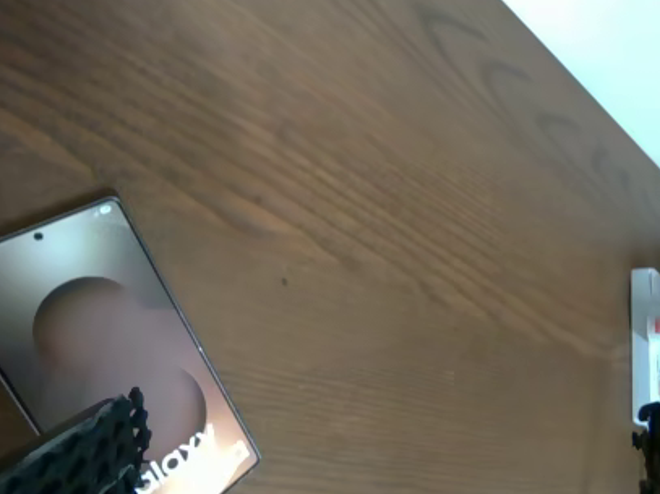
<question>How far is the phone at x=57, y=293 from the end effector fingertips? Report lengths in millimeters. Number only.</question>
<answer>207</answer>
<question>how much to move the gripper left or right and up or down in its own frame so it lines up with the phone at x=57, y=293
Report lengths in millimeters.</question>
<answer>left: 154 / down: 49</answer>
